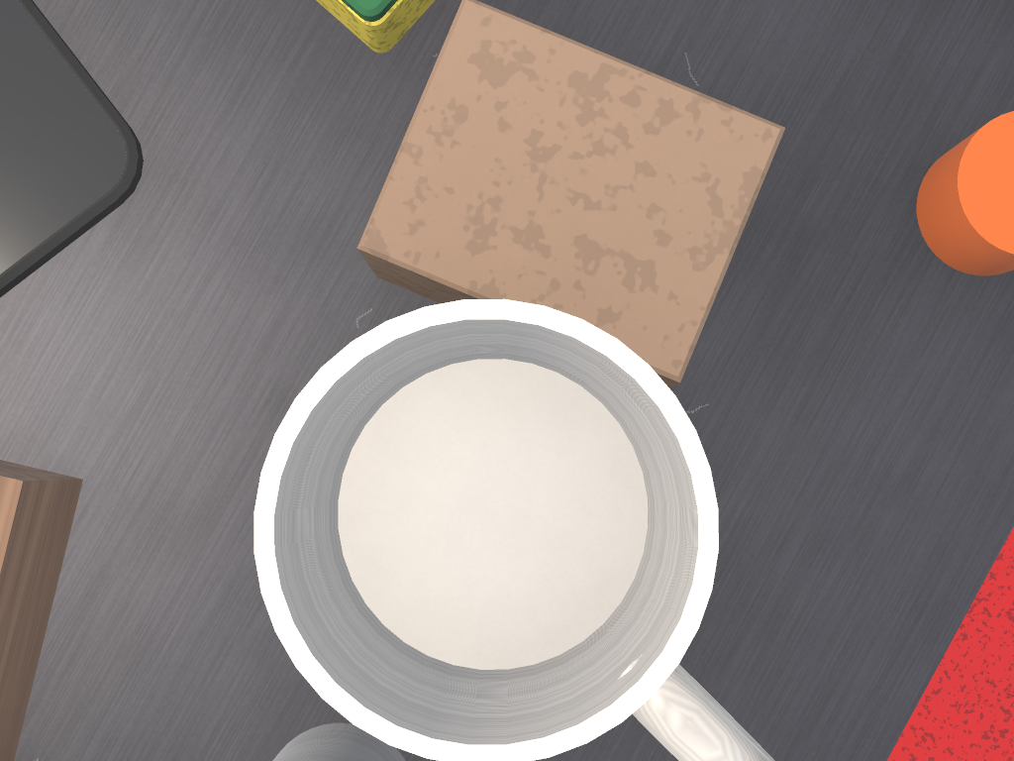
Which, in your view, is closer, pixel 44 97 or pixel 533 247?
pixel 533 247

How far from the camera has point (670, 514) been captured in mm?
294

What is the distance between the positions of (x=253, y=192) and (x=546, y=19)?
6.9 cm

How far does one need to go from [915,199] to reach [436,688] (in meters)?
0.14

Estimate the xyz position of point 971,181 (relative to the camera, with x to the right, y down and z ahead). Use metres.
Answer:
(0.086, -0.037, 0.319)

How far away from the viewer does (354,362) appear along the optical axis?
0.25m

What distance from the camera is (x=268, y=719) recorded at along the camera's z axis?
346mm

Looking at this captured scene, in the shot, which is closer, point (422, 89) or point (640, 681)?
point (640, 681)

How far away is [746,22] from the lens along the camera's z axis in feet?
1.16

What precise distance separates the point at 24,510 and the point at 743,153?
143mm

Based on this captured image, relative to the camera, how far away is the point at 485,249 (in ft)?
0.99

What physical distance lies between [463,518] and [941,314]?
105 millimetres

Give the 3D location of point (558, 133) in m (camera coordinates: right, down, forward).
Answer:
(0.009, -0.043, 0.304)

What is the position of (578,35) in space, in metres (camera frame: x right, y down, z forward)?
(0.015, -0.071, 0.353)

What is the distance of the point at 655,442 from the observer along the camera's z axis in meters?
0.29

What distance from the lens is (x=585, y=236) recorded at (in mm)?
303

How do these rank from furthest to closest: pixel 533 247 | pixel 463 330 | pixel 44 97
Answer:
1. pixel 44 97
2. pixel 533 247
3. pixel 463 330

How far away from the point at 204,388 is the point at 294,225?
3.8cm

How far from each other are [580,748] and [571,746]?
0.10 metres

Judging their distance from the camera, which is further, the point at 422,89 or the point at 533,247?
the point at 422,89

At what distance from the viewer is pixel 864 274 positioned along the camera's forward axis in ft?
1.15

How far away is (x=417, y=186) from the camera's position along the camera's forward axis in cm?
30.3

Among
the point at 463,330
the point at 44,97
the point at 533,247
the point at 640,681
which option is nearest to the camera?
the point at 640,681
